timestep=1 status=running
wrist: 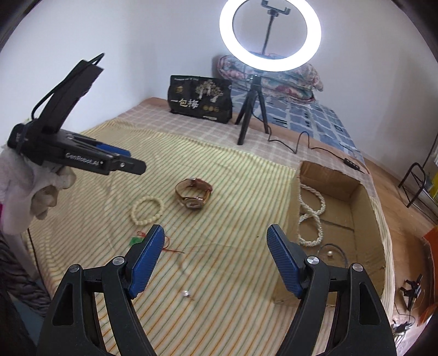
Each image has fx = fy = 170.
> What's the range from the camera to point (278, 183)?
roughly 333 mm
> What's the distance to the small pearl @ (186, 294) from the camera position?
roughly 174 mm
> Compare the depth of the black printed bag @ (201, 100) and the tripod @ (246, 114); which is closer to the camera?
the tripod
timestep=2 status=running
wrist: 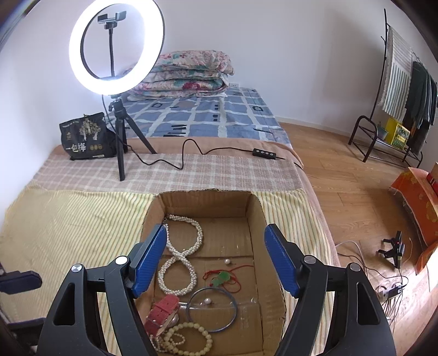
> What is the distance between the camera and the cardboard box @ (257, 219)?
roughly 251 mm
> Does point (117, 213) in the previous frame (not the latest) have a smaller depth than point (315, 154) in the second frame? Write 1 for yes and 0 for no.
1
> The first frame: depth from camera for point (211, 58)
roughly 955 mm
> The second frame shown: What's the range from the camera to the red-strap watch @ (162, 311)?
roughly 138 mm
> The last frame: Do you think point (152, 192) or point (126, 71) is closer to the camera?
point (152, 192)
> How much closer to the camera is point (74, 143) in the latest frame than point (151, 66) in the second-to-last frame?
166 mm
